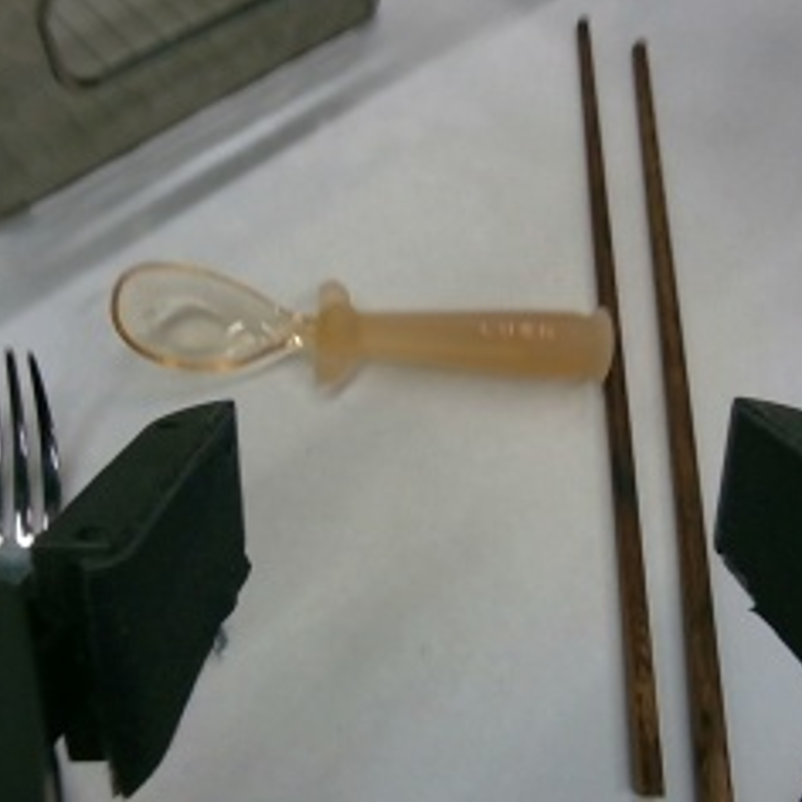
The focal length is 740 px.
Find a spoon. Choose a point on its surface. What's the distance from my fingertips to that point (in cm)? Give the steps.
Where the fingertips would meet: at (491, 437), depth ≈ 11.2 cm
Spoon: at (198, 321), depth ≈ 19.7 cm
Ahead = object depth - fingertip depth = 19.7 - 11.2 = 8.5 cm
Right of the fingertips ≈ -7.0 cm
Down from the fingertips ≈ -2.6 cm
Total distance = √(ahead² + right² + down²) = √(8.5² + (-7.0)² + (-2.6)²) = 11.3 cm
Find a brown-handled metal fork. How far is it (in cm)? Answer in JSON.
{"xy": [1, 518], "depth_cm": 16.8}
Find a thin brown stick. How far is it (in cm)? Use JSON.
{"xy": [647, 762], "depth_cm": 17.2}
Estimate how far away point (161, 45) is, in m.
0.190
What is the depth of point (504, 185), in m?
0.234
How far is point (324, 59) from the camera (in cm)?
24.2
